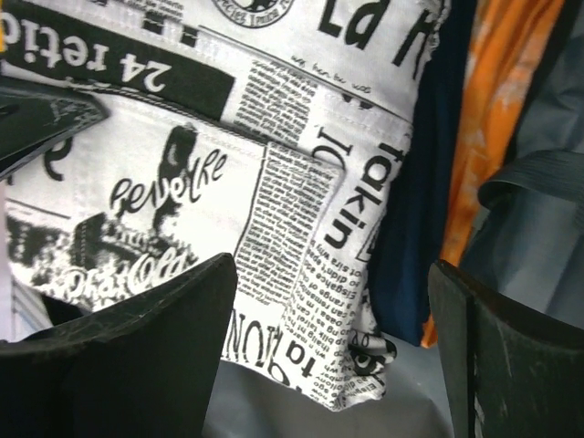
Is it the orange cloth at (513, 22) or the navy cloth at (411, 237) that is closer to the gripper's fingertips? The navy cloth.
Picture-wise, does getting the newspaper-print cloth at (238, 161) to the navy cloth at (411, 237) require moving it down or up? Down.
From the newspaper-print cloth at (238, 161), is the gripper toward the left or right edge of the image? Right.
